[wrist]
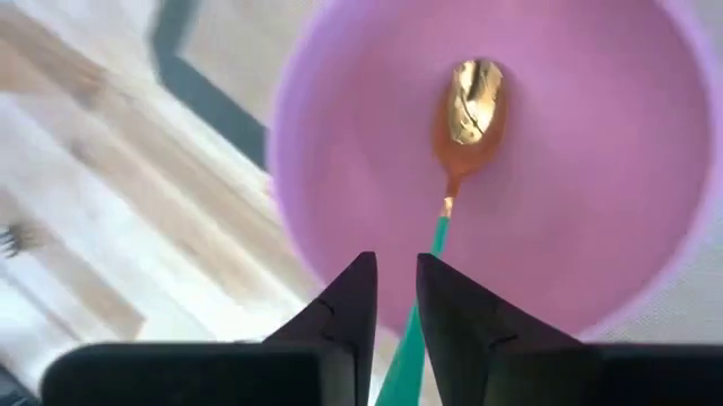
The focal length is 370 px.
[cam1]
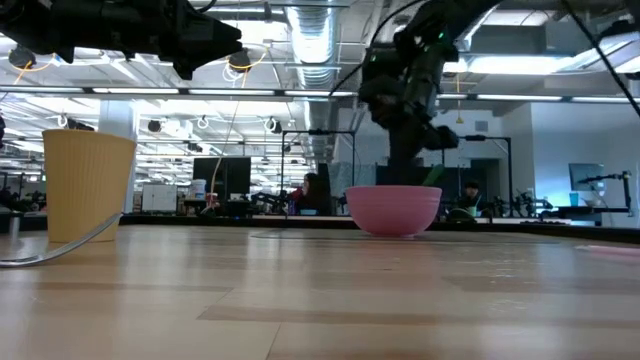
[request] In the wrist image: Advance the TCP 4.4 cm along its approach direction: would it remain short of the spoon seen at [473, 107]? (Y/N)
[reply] Y.
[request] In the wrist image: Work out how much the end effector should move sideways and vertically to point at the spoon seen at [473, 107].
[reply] Right 4.3 cm; up 3.8 cm.
